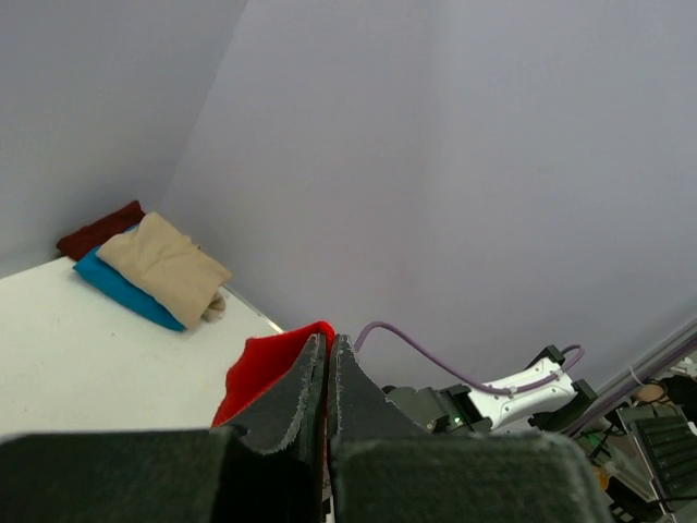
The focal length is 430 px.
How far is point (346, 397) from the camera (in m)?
0.088
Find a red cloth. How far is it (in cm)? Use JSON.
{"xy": [90, 236], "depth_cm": 83.2}
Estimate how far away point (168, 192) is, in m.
1.023
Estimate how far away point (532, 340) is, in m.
0.855
